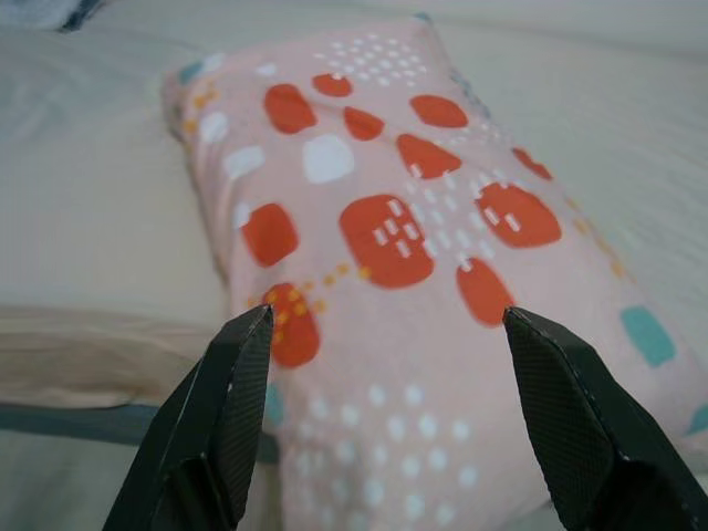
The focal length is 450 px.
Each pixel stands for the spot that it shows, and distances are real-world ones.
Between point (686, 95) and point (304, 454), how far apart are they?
0.946 m

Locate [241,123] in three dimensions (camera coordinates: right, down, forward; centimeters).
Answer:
(-11.2, -13.9, 45.6)

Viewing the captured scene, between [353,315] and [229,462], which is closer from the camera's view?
[229,462]

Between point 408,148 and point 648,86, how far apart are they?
2.282ft

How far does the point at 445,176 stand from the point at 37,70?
78.4cm

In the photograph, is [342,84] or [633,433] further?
[342,84]

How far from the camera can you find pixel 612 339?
1.088ft

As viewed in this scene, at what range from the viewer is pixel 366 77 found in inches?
19.33

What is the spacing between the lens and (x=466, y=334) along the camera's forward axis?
32.3 cm

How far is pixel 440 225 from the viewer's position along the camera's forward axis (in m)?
0.372

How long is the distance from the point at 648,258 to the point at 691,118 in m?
0.401

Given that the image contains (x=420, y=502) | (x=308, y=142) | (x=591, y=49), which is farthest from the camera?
(x=591, y=49)

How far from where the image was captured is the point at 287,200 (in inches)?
15.57

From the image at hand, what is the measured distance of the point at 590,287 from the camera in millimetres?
350

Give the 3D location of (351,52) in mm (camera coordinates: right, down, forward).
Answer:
(-2, -241, 520)

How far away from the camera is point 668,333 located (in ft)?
1.140

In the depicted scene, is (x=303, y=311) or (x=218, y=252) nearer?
(x=303, y=311)

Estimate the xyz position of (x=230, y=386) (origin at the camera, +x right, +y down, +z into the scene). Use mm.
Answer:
(-21, 22, 78)

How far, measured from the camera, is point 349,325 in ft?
1.080

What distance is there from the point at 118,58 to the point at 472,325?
802 millimetres

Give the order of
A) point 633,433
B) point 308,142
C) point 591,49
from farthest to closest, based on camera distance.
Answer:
point 591,49 → point 308,142 → point 633,433

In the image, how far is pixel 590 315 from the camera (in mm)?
338

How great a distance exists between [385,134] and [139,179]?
0.324 metres
